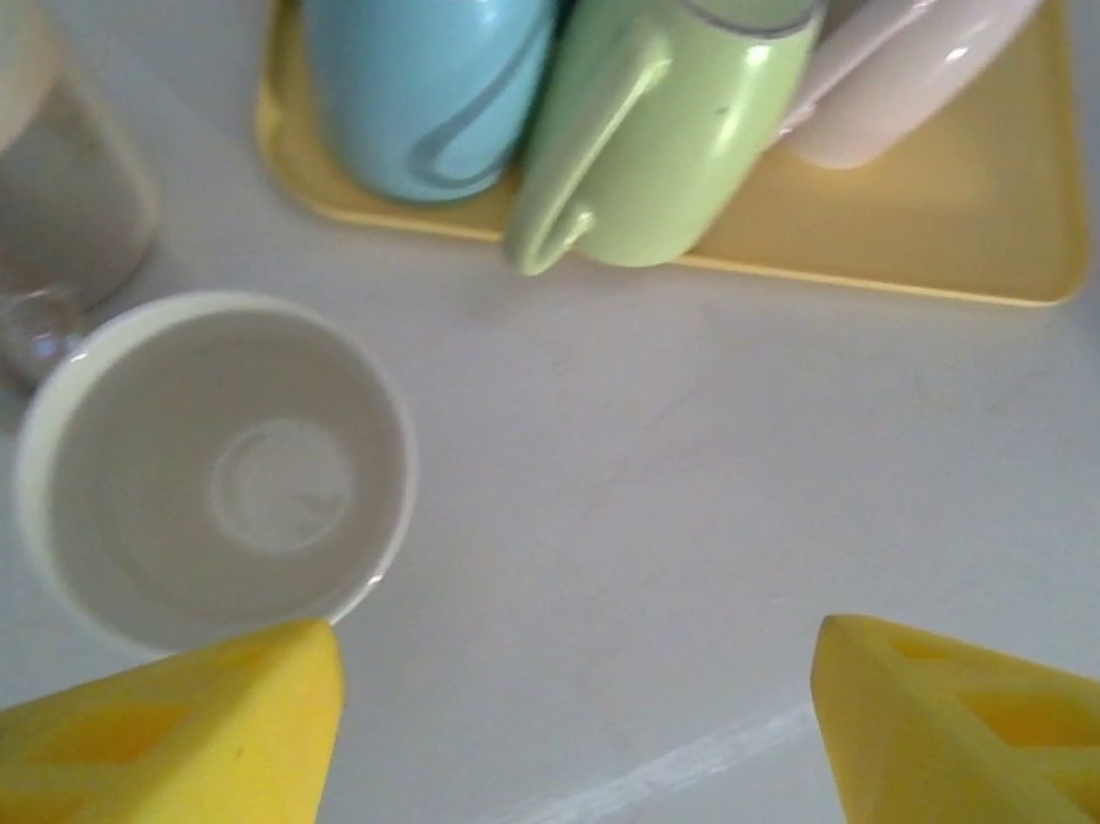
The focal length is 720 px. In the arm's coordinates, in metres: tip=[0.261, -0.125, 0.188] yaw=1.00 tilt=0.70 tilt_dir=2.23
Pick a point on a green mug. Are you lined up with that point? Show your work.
Green mug: at (665, 126)
Where the gripper would land, going straight down: (450, 579)
Gap right in the picture ~ 0.053 m
Gap up in the picture ~ 0.134 m
Picture right, in the arm's axes = (cos(yaw), sin(yaw)) = (cos(1.00), sin(1.00)) = (0.540, 0.841)
Picture up, in the arm's axes = (-sin(yaw), cos(yaw)) = (-0.841, 0.540)
Move = gap right * picture right + gap up * picture up = 0.053 * (0.540, 0.841) + 0.134 * (-0.841, 0.540) = (-0.084, 0.117) m
Target = tip + move = (0.261, -0.125) + (-0.084, 0.117) = (0.177, -0.008) m
Distance to move = sqrt((-0.084)**2 + 0.117**2) = 0.144 m
Lined up (within 0.02 m)? 0.144 >= 0.02, so no
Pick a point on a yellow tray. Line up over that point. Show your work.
Yellow tray: at (928, 227)
Where the gripper would land, going straight down: (450, 579)
Gap right in the picture ~ 0.220 m
Gap up in the picture ~ 0.155 m
Picture right, in the arm's axes = (cos(yaw), sin(yaw)) = (cos(1.00), sin(1.00)) = (0.540, 0.841)
Picture up, in the arm's axes = (-sin(yaw), cos(yaw)) = (-0.841, 0.540)
Move = gap right * picture right + gap up * picture up = 0.220 * (0.540, 0.841) + 0.155 * (-0.841, 0.540) = (-0.012, 0.269) m
Target = tip + move = (0.261, -0.125) + (-0.012, 0.269) = (0.249, 0.144) m
Distance to move = sqrt((-0.012)**2 + 0.269**2) = 0.269 m
Already lined up (within 0.02 m)? 0.269 >= 0.02, so no
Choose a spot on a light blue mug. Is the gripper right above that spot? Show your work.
Light blue mug: at (429, 69)
Where the gripper would land, going straight down: (450, 579)
Gap right in the picture ~ -0.017 m
Gap up in the picture ~ 0.143 m
Picture right, in the arm's axes = (cos(yaw), sin(yaw)) = (cos(1.00), sin(1.00)) = (0.540, 0.841)
Picture up, in the arm's axes = (-sin(yaw), cos(yaw)) = (-0.841, 0.540)
Move = gap right * picture right + gap up * picture up = -0.017 * (0.540, 0.841) + 0.143 * (-0.841, 0.540) = (-0.129, 0.063) m
Target = tip + move = (0.261, -0.125) + (-0.129, 0.063) = (0.132, -0.062) m
Distance to move = sqrt((-0.129)**2 + 0.063**2) = 0.144 m
Lined up (within 0.02 m)? 0.144 >= 0.02, so no
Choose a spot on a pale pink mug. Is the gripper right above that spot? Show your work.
Pale pink mug: at (912, 44)
Where the gripper would land, going straight down: (450, 579)
Gap right in the picture ~ 0.152 m
Gap up in the picture ~ 0.185 m
Picture right, in the arm's axes = (cos(yaw), sin(yaw)) = (cos(1.00), sin(1.00)) = (0.540, 0.841)
Picture up, in the arm's axes = (-sin(yaw), cos(yaw)) = (-0.841, 0.540)
Move = gap right * picture right + gap up * picture up = 0.152 * (0.540, 0.841) + 0.185 * (-0.841, 0.540) = (-0.074, 0.228) m
Target = tip + move = (0.261, -0.125) + (-0.074, 0.228) = (0.187, 0.103) m
Distance to move = sqrt((-0.074)**2 + 0.228**2) = 0.240 m
Lined up (within 0.02 m)? 0.240 >= 0.02, so no
